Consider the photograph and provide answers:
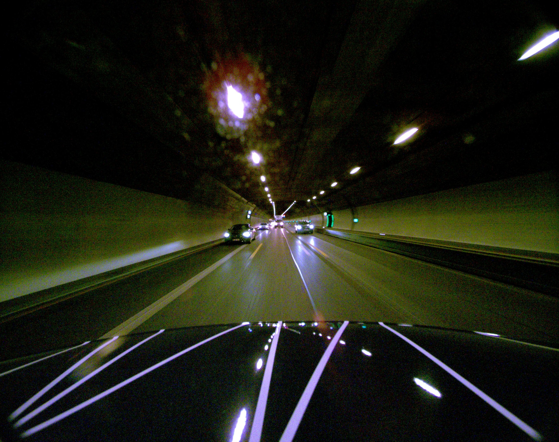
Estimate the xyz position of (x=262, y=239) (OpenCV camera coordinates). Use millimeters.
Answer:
(-1744, 1544, 18585)

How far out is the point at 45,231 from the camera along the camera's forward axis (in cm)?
502

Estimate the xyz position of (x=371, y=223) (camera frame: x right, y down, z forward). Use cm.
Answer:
(967, 8, 2079)

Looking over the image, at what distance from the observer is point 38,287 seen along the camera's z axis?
4.61m

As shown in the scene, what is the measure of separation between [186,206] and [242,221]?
19.4m

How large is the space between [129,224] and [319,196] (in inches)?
894

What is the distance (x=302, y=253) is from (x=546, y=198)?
9.42 m

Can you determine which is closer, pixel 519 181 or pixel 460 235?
pixel 519 181

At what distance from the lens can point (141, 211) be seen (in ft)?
28.0

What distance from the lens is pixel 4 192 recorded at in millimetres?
4261

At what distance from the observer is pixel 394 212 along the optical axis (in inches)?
659

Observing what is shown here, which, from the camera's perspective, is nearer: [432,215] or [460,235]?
[460,235]

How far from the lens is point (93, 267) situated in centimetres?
604

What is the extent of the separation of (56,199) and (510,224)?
16.0 m

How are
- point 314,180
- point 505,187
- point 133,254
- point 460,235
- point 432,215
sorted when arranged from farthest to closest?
1. point 314,180
2. point 432,215
3. point 460,235
4. point 505,187
5. point 133,254

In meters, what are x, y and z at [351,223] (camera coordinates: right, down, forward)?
(9.62, 0.04, 26.57)

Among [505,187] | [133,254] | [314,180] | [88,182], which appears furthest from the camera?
[314,180]

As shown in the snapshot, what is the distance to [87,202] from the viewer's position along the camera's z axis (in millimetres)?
6087

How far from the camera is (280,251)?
434 inches

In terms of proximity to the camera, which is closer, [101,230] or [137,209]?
[101,230]

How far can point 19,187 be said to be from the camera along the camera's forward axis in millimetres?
4462

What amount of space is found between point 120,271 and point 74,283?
4.82 ft

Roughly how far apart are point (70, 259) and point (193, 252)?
5650 millimetres
